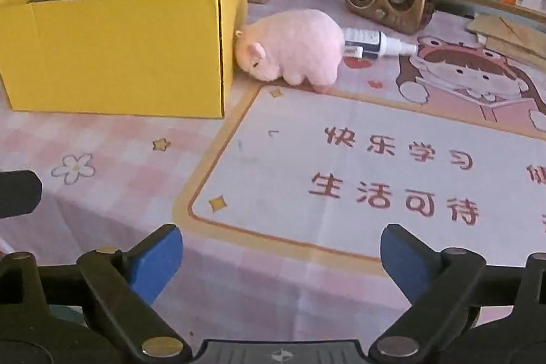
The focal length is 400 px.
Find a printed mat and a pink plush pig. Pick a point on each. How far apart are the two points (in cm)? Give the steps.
Printed mat: at (428, 176), depth ~ 31.1 cm
Pink plush pig: at (294, 47), depth ~ 37.2 cm
Offset across the image ~ 15.8 cm
Depth offset = 37.2 - 31.1 = 6.1 cm
Distance = sqrt(offset across the image**2 + depth offset**2) = sqrt(15.8**2 + 6.1**2) = 16.9 cm
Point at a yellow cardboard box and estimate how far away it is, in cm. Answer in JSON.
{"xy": [118, 53], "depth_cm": 31.7}
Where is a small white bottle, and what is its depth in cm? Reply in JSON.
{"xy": [375, 43], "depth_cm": 45.4}
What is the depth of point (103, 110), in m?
0.35
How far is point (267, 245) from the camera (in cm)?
25.5
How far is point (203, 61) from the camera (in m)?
0.32
